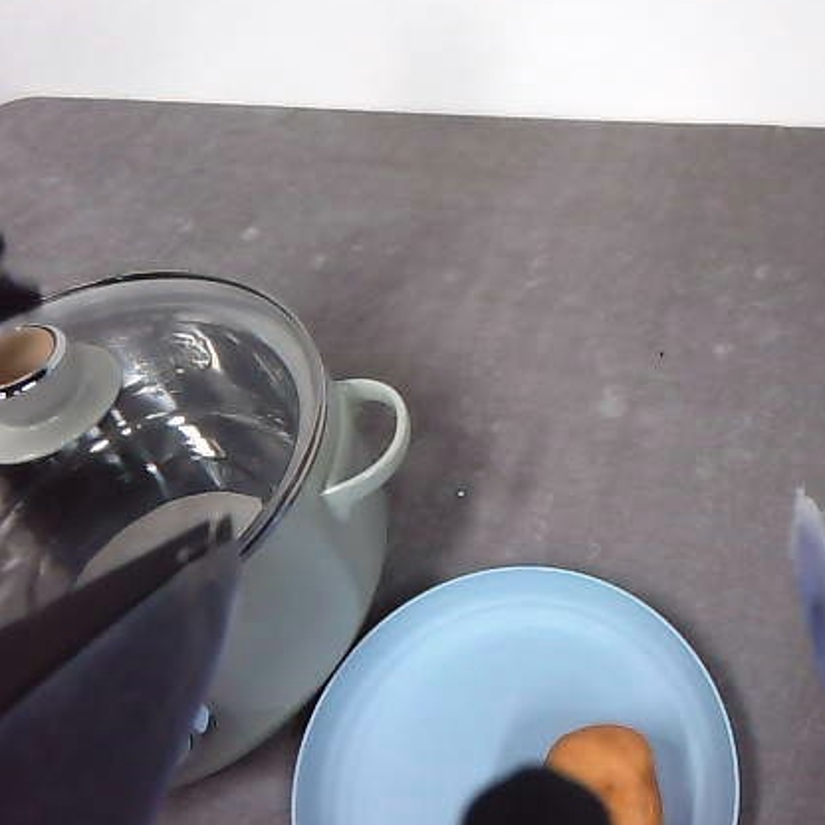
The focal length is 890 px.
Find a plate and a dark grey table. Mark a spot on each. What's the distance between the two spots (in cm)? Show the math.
Plate: at (467, 685), depth ~ 45.2 cm
Dark grey table: at (764, 288), depth ~ 62.9 cm
Difference in the image plane ~ 29.3 cm
Depth difference = 62.9 - 45.2 = 17.7 cm
Straight-line distance = sqrt(difference in the image plane**2 + depth difference**2) = sqrt(29.3**2 + 17.7**2) = 34.2 cm
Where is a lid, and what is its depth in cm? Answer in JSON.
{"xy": [169, 429], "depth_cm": 52.2}
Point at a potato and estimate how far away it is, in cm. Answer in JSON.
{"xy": [607, 766], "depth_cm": 36.7}
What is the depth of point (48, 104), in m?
0.97
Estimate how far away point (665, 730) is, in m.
0.42
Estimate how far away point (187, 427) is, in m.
0.52
